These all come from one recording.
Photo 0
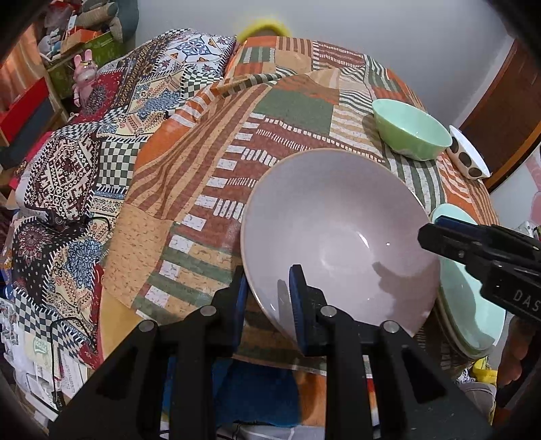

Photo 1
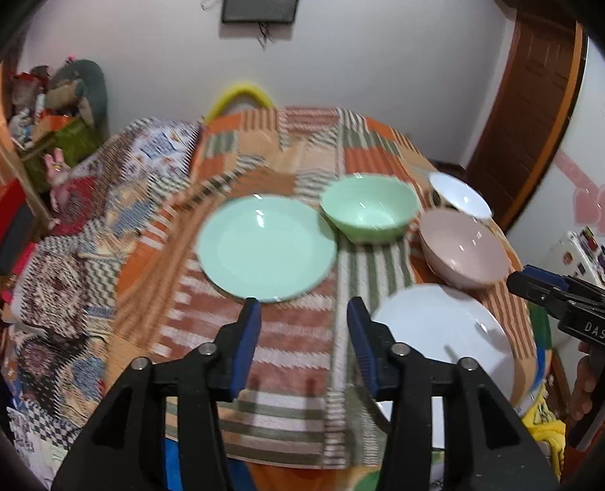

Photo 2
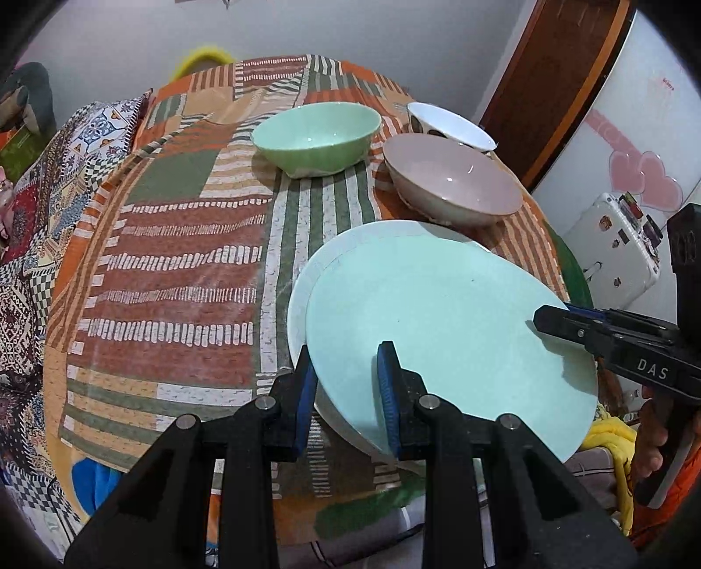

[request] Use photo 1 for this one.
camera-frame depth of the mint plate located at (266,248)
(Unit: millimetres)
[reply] 322mm
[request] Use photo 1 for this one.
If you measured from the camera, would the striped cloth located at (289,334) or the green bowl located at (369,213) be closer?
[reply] the striped cloth
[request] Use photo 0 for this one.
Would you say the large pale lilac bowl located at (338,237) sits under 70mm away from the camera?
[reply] no
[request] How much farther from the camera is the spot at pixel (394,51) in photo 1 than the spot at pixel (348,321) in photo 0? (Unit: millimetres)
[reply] 1023mm
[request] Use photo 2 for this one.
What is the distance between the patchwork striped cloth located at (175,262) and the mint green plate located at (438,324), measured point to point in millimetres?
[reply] 216mm
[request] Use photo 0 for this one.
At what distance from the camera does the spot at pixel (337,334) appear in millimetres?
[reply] 62mm
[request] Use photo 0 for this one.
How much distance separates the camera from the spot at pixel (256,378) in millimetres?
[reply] 111mm
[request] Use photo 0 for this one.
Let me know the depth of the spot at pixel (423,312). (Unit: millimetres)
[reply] 103mm
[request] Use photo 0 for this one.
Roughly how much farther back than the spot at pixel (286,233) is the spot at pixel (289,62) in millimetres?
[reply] 318mm
